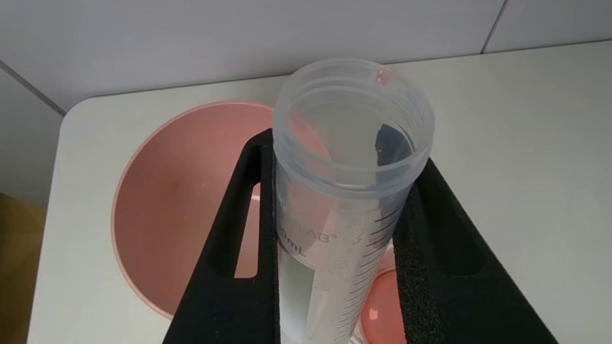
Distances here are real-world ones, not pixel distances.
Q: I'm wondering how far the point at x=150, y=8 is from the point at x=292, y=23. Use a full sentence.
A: The straight-line distance between the point at x=292, y=23 and the point at x=150, y=8 is 103 millimeters.
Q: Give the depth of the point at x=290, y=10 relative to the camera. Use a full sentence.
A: Seen from the camera, the point at x=290, y=10 lies at a depth of 314 millimeters.
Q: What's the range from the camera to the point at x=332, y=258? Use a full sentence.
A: The depth of the point at x=332, y=258 is 110 millimeters.
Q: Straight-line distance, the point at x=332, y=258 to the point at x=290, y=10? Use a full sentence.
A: In the real scene, the point at x=332, y=258 and the point at x=290, y=10 are separated by 247 millimeters, point to point.
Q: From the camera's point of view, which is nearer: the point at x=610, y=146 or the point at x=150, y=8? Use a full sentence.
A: In the depth comparison of the point at x=610, y=146 and the point at x=150, y=8, the closer one is the point at x=150, y=8.
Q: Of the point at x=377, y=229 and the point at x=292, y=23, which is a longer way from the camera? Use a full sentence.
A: Of the point at x=377, y=229 and the point at x=292, y=23, the one sitting further away is the point at x=292, y=23.
